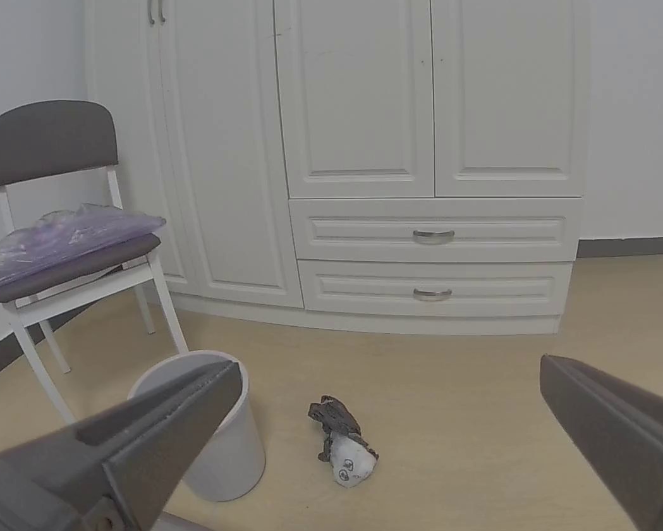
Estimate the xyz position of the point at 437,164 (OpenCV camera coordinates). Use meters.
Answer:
(0.260, -0.245, 0.747)

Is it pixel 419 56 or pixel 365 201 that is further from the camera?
pixel 365 201

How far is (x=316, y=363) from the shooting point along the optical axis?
0.957m

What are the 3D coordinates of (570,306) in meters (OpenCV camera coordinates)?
(0.825, 0.176, 0.975)

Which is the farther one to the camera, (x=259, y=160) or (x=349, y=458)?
(x=259, y=160)

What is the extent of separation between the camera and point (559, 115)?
23.73 inches

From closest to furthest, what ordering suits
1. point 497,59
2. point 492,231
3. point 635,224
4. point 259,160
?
1. point 497,59
2. point 492,231
3. point 259,160
4. point 635,224

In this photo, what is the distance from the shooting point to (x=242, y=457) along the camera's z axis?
581 millimetres

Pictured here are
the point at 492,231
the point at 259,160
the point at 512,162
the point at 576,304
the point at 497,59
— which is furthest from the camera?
the point at 576,304

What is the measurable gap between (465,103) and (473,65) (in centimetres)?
9.3

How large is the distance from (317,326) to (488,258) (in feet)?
1.912

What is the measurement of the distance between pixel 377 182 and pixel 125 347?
3.290 ft

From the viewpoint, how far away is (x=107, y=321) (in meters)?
1.211

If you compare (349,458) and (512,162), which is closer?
(349,458)

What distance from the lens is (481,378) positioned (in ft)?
2.633

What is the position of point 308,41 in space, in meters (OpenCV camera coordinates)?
(-0.073, -0.545, 0.694)

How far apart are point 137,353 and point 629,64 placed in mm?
2165

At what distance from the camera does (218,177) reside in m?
0.943

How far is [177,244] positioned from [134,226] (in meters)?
0.431

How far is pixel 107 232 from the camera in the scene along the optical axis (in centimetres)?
64.6

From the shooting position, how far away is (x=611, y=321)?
2.812 ft

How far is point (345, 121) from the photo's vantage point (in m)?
0.763

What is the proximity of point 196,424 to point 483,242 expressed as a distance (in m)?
0.847
